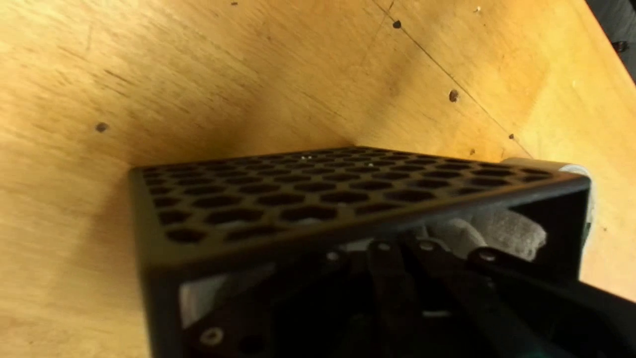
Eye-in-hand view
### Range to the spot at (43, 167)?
0.158 m

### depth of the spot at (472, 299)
0.089 m

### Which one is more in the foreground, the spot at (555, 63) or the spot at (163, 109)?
the spot at (163, 109)

